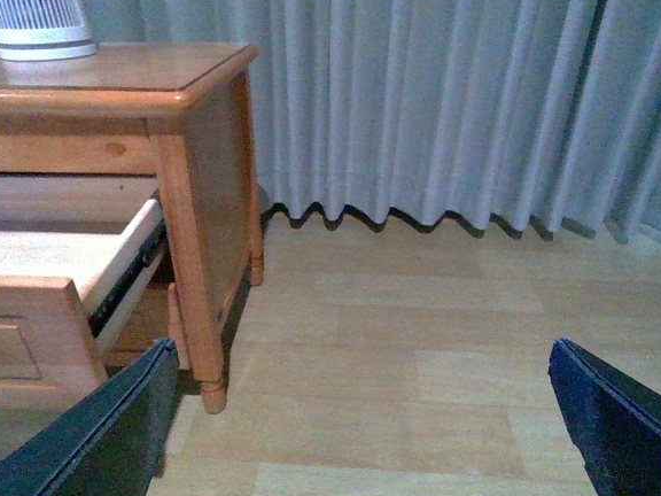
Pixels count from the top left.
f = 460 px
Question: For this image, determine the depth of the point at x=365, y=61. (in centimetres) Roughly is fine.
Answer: 101

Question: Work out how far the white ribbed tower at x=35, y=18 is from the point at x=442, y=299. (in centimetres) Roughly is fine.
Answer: 88

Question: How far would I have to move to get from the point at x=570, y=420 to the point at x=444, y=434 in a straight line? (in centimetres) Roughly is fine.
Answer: 68

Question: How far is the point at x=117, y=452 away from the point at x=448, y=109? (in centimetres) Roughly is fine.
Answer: 108

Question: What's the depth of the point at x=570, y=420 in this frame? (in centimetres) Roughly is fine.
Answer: 9

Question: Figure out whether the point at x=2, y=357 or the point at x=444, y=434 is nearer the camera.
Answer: point at x=2, y=357

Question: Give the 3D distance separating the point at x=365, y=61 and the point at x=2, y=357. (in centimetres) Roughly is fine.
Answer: 89

